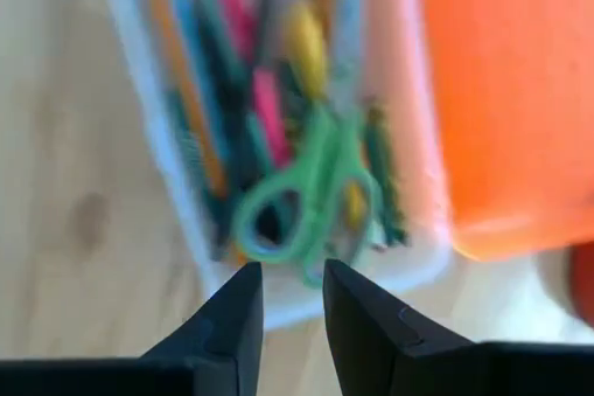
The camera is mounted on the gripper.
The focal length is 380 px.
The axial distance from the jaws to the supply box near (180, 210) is 11 cm.
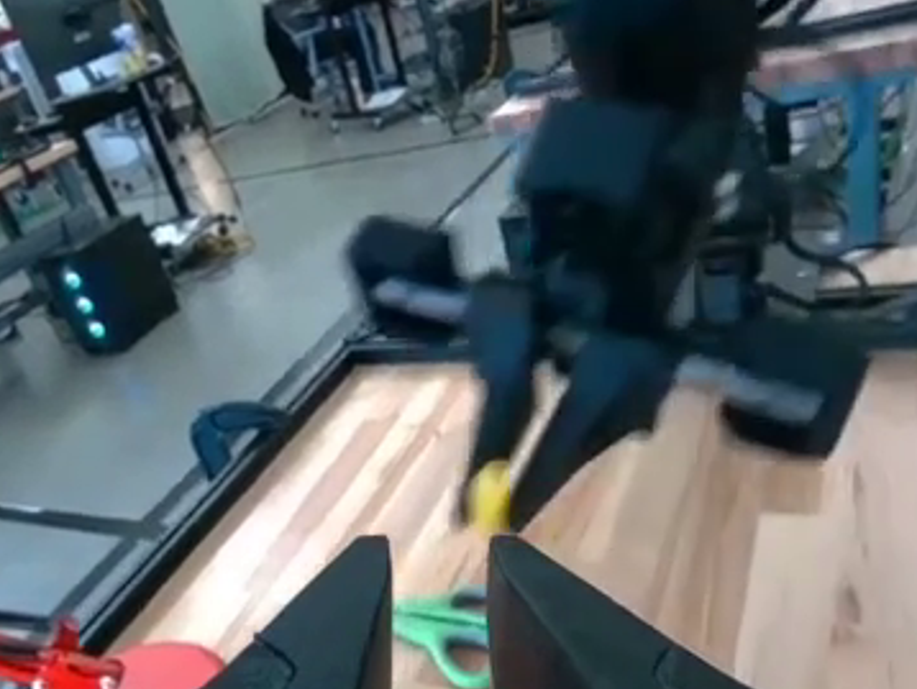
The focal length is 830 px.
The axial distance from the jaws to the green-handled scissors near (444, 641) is 34 cm.
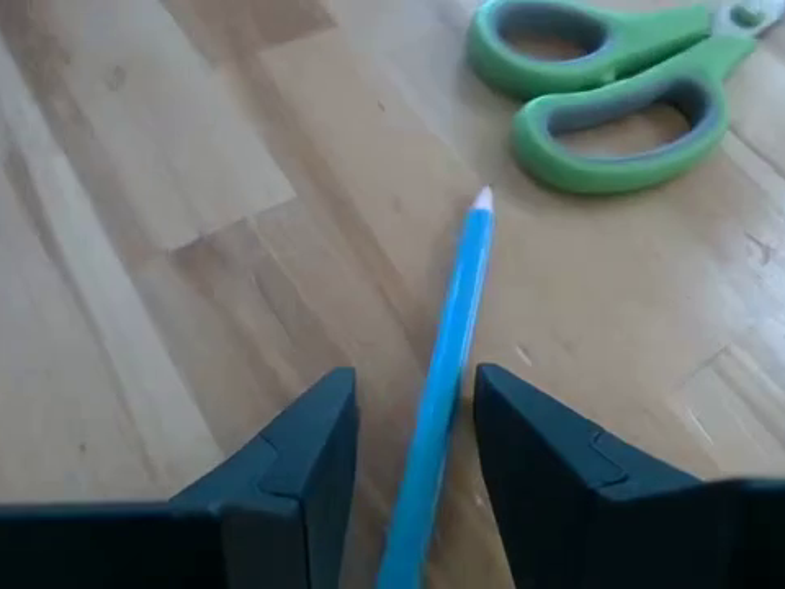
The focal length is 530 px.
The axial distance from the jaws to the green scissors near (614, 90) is 6 cm.
